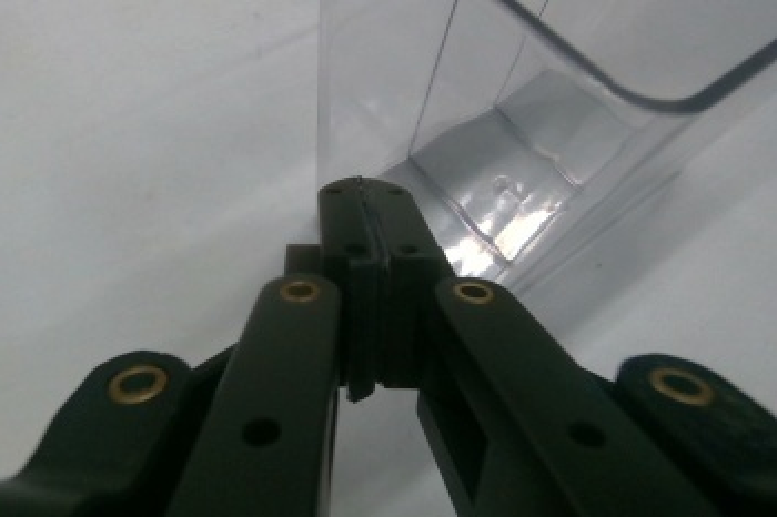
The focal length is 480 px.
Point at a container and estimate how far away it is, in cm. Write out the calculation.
Pixel: (431, 125)
Endpoints: (318, 145), (704, 145)
Span in pixels = 704 − 318 = 386 px
Actual span ≈ 14.3 cm
Depth = focal length × actual span ÷ span in pixels = 480 × 14.3 ÷ 386 = 17.8 cm
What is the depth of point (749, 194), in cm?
16.6
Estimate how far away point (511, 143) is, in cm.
17.4
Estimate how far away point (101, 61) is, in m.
0.180
